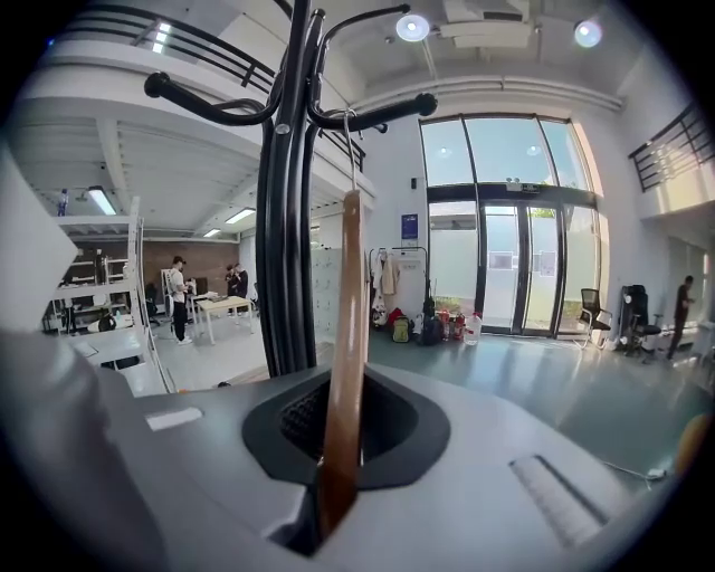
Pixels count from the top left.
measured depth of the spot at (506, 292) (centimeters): 234.2
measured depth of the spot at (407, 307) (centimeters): 285.4
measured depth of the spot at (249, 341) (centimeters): 279.9
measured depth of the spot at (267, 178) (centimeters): 13.3
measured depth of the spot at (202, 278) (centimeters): 361.8
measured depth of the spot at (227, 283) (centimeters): 420.9
